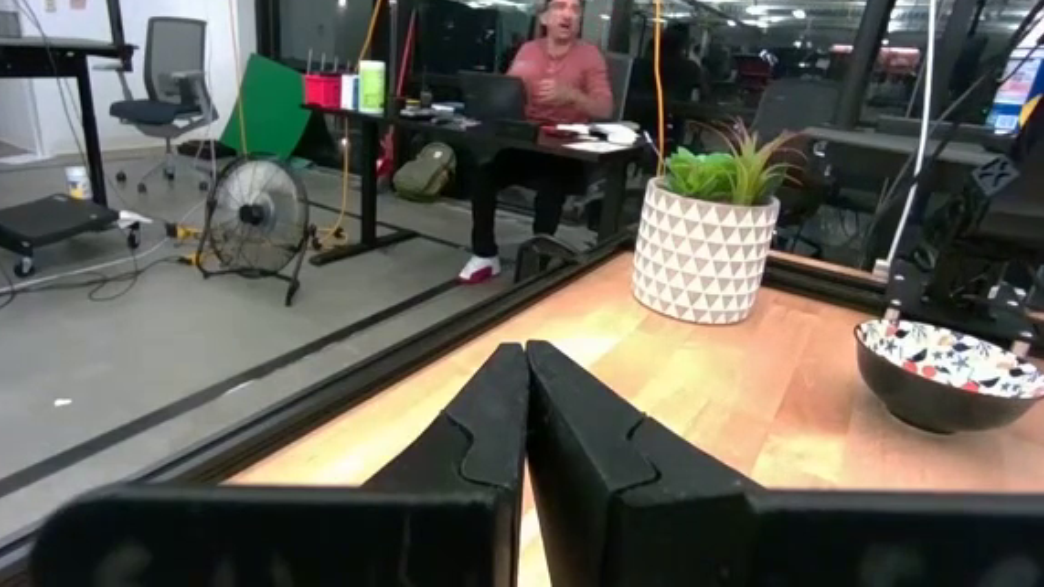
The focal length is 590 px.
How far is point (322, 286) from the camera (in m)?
2.658
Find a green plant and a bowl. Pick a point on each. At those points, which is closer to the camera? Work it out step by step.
Green plant: at (735, 176), depth ≈ 58.3 cm
Bowl: at (944, 397), depth ≈ 40.6 cm
Depths: 40.6 < 58.3
Closer to the camera: bowl
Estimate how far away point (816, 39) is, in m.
2.953
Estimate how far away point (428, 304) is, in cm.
254.6
